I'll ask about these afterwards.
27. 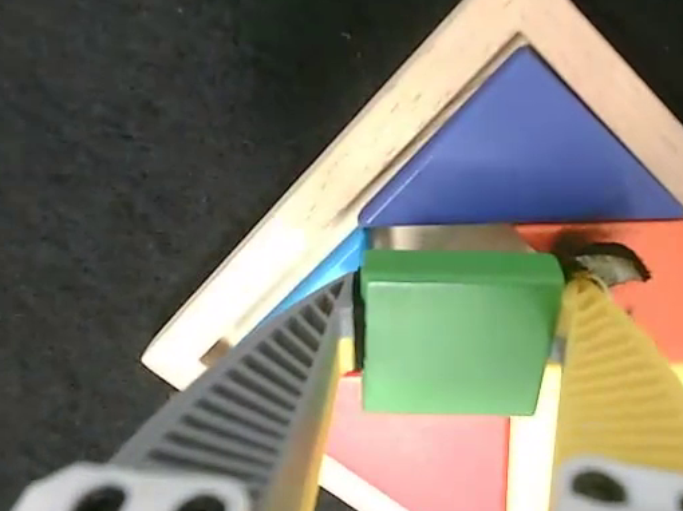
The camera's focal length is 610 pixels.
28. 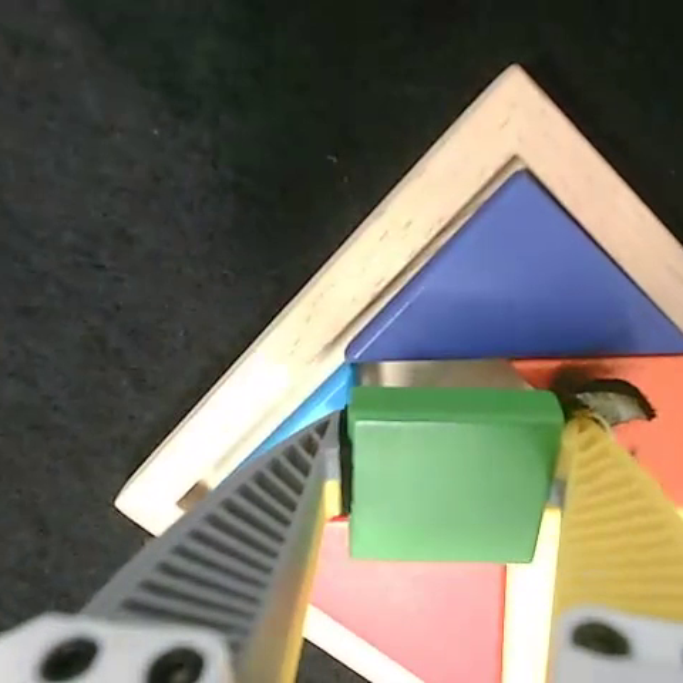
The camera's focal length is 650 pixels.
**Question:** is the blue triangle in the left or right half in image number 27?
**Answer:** Right.

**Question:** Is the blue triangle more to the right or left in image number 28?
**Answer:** Right.

